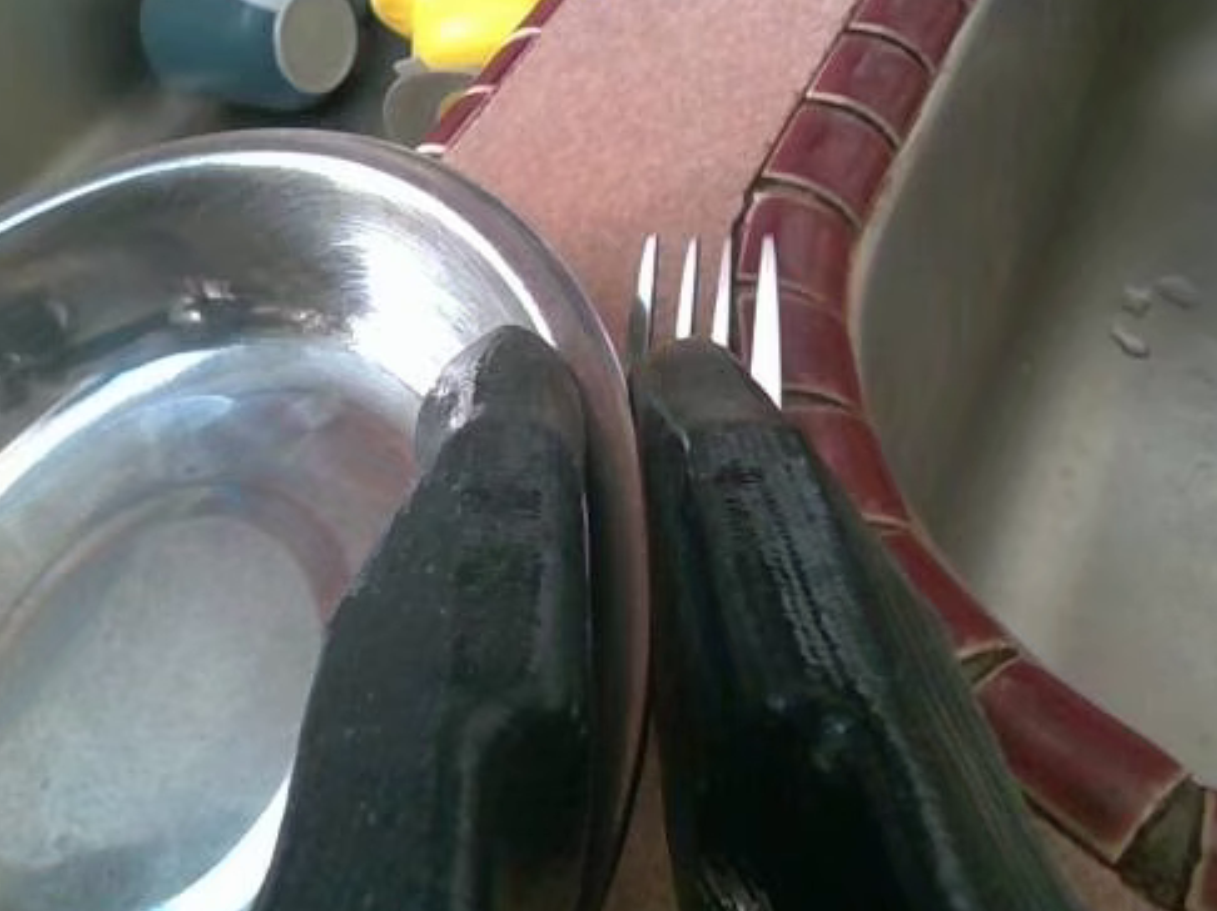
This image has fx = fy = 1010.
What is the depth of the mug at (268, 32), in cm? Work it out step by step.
Real size ≈ 11.4 cm
Edges: (140, 27), (355, 36)
Size in the image = √((355 - 140)² + (36 - 27)²) = 215 px
Depth = focal length × real size / size in the image = 1010 × 11.4 / 215 = 53.6 cm
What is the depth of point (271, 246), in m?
0.155
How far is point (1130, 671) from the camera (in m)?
0.243
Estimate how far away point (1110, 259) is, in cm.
30.8
